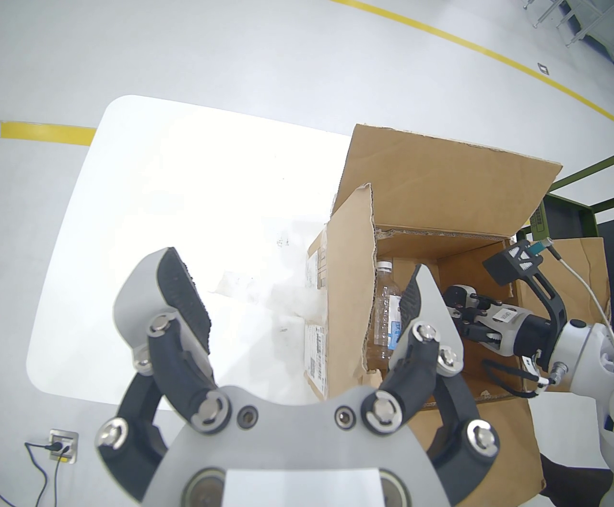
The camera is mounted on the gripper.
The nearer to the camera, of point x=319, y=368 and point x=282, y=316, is point x=319, y=368.
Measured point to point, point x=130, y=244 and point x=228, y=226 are 179 millimetres apart.
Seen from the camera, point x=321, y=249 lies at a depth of 316 millimetres.
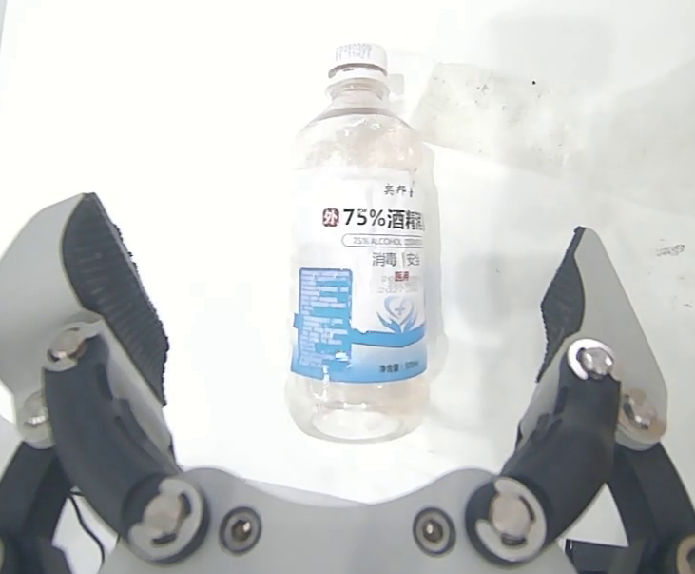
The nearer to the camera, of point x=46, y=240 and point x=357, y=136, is point x=46, y=240.
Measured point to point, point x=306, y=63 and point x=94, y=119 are 150 millimetres apart.
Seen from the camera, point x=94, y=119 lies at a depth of 283 millimetres.
